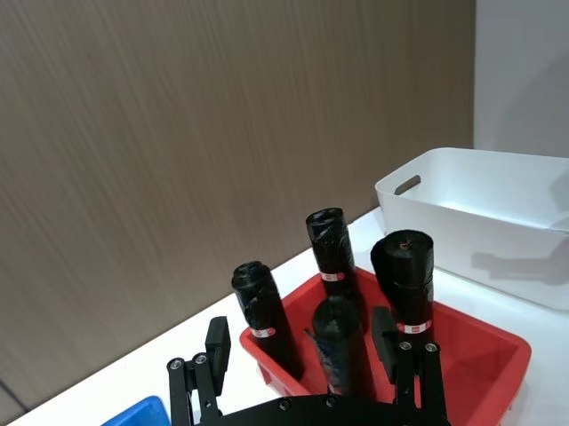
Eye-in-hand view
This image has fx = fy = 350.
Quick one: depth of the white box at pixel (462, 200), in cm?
64.7 cm
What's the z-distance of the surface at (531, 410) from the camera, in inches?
13.1 in
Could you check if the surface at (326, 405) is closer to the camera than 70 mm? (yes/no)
no
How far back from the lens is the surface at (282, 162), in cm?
58.2 cm
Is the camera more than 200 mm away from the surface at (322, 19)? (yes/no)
yes
